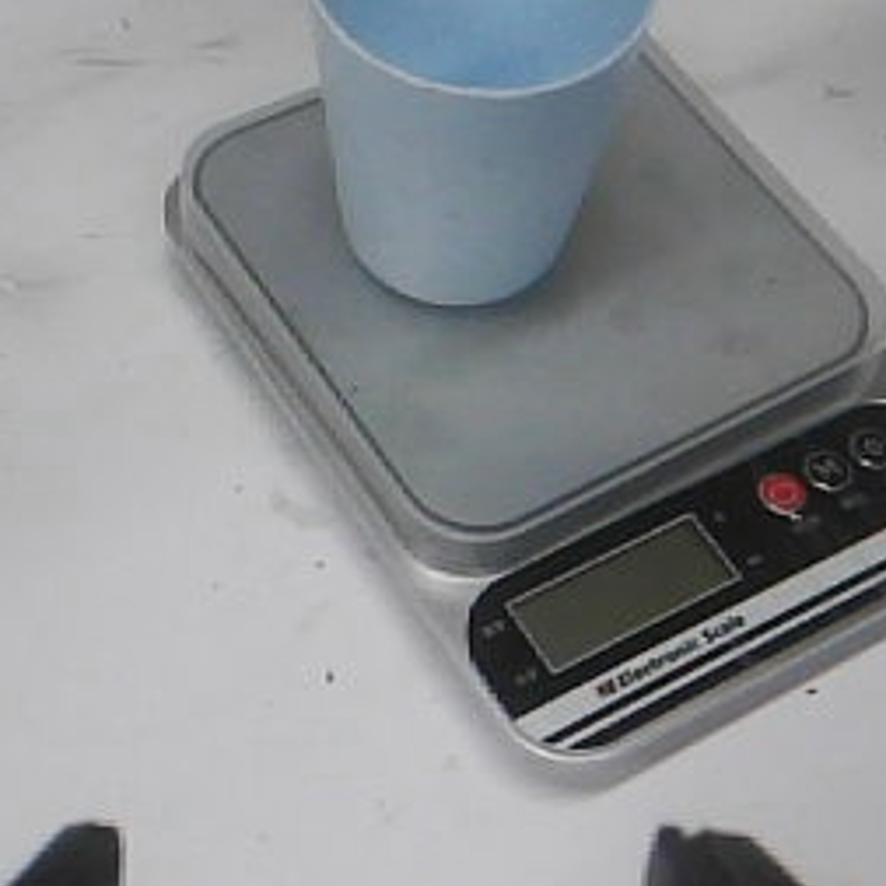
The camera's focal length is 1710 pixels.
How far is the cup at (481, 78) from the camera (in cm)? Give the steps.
Physical span ≈ 6.5 cm
Edges: (320, 78), (625, 78)
Apparent span = 625 - 320 = 305 px
Distance from the camera = focal length * physical span / apparent span = 1710 * 6.5 / 305 = 36.4 cm
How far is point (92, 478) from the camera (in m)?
0.44
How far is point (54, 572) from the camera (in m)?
0.42
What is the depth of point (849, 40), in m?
0.54
